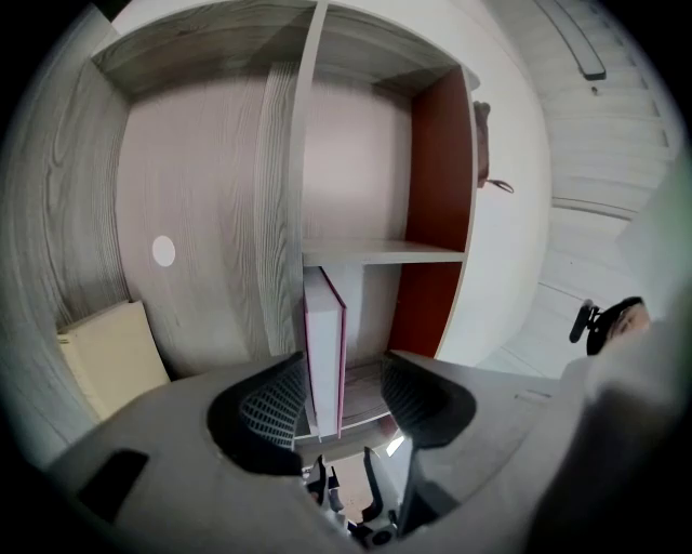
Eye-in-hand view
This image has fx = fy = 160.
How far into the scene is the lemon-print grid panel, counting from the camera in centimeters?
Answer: no lemon-print grid panel in this image
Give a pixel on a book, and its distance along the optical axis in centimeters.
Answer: column 324, row 347, 13.5 cm
